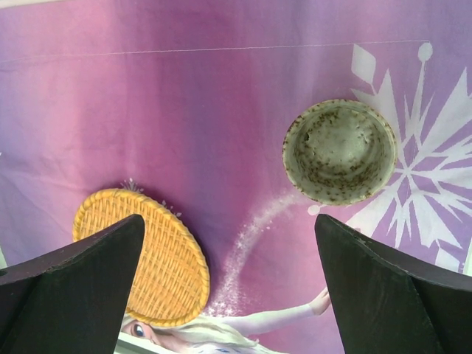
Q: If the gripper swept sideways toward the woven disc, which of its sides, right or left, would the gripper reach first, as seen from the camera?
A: Right.
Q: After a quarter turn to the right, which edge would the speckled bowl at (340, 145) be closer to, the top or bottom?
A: Bottom.
